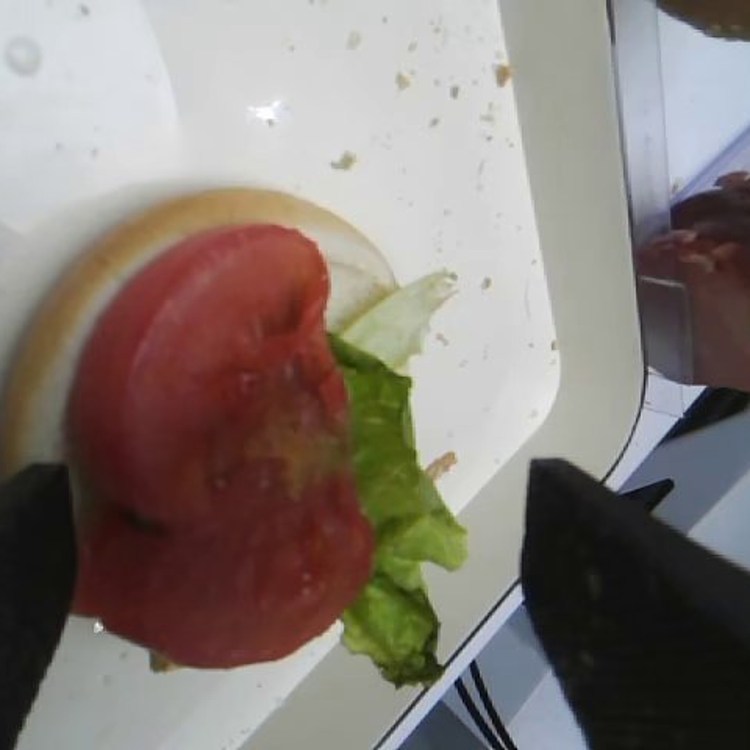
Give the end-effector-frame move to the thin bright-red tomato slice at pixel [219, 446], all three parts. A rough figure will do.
Left by 14 mm; up by 4 mm; forward by 15 mm
